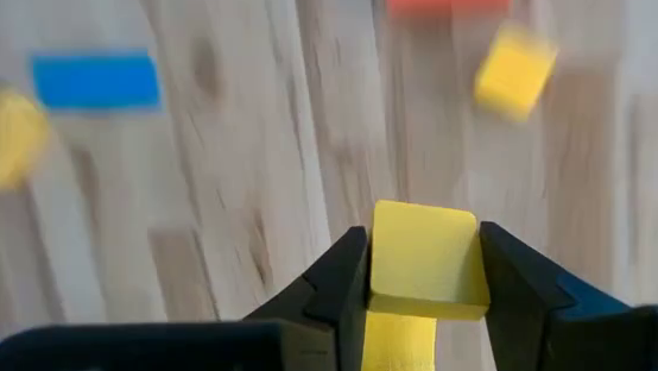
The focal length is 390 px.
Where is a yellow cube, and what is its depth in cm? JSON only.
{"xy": [20, 117], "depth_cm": 25.4}
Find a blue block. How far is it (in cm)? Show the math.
Position in the image: (86, 81)
Edges: (94, 53), (97, 111)
Size in pixels = √((97 − 94)² + (111 − 53)²) = 58 px
Actual size ≈ 3.8 cm
Depth = focal length × actual size ÷ size in pixels = 390 × 3.8 ÷ 58 = 25.6 cm
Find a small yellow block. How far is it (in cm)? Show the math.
Position in the image: (426, 265)
Edges: (371, 257), (482, 263)
Size in pixels = √((482 − 371)² + (263 − 257)²) = 111 px
Actual size ≈ 2.7 cm
Depth = focal length × actual size ÷ size in pixels = 390 × 2.7 ÷ 111 = 9.5 cm
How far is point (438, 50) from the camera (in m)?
0.217
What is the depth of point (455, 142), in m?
0.224
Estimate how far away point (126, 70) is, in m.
0.240
